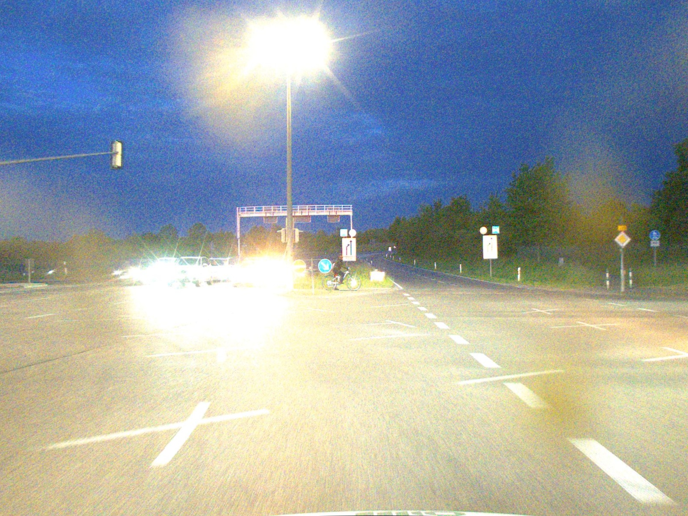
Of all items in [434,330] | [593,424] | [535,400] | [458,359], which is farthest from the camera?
[434,330]

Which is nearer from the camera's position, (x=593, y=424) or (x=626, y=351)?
(x=593, y=424)

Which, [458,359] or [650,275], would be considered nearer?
[458,359]

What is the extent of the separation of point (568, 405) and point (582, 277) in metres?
34.5

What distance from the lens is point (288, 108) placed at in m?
32.9

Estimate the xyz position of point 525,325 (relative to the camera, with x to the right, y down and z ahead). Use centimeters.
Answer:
(444, 158, 1683)

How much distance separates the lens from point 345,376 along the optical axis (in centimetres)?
935

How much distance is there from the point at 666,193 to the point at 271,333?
142 ft

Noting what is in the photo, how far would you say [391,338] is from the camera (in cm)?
1394

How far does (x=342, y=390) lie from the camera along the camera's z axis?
8283 mm

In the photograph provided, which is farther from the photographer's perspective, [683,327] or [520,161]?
[520,161]

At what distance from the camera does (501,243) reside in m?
75.2

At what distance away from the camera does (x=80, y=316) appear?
19.1m

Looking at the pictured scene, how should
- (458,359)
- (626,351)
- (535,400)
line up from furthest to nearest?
(626,351)
(458,359)
(535,400)

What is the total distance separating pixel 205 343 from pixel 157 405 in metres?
5.70

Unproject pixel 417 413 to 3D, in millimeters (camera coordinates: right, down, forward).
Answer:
(754, 1520, 7129)

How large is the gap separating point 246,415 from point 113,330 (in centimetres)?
926

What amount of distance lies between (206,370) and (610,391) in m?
5.36

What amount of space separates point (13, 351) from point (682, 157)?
46756 mm

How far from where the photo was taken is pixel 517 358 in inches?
441

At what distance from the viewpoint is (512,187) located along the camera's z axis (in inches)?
2388

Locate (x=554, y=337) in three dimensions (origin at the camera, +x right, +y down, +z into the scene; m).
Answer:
(4.39, 1.58, 14.35)

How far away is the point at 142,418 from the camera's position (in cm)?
682
